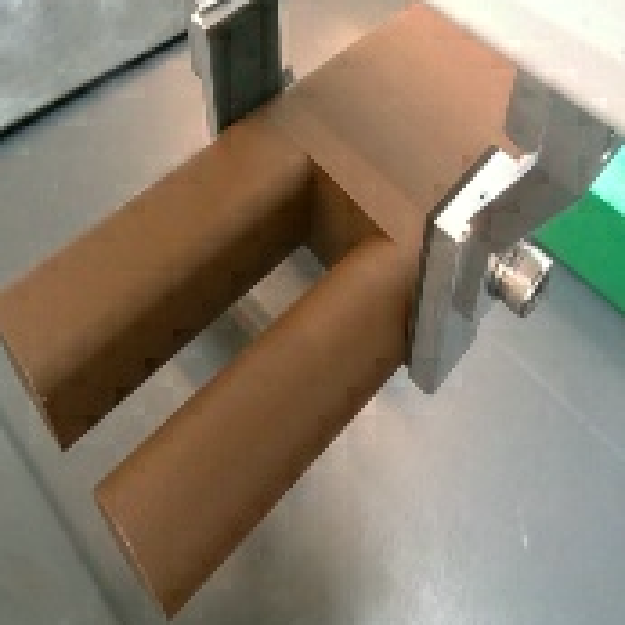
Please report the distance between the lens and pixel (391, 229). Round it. 5 in
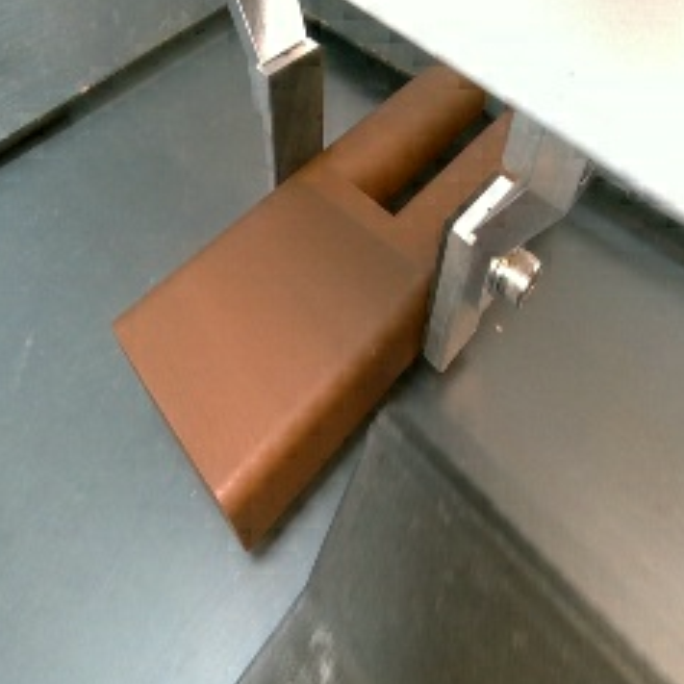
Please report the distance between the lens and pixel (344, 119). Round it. 8 in
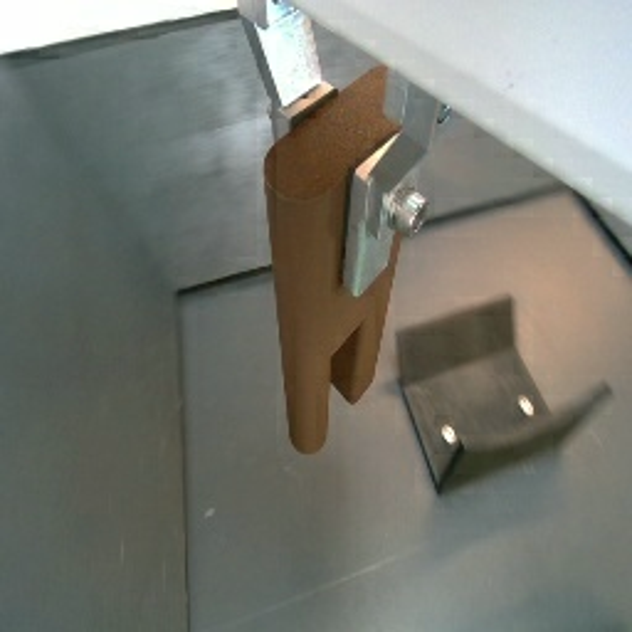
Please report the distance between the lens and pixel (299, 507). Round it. 13 in
